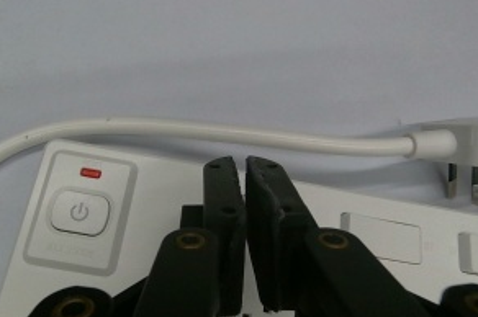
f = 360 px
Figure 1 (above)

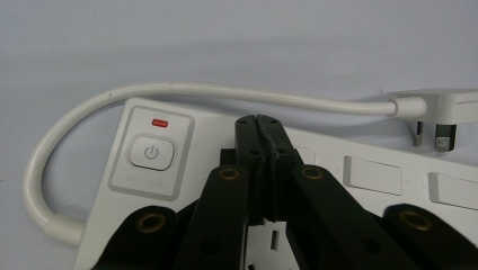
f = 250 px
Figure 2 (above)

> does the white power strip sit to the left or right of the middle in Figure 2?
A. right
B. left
A
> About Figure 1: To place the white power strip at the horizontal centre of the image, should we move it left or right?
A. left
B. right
A
